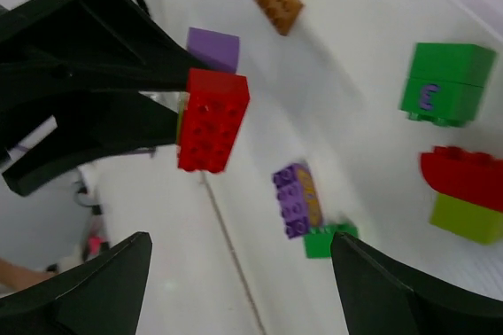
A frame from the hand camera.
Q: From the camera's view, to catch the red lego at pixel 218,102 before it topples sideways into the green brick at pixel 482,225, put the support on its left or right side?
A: right
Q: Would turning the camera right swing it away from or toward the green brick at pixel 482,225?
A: toward
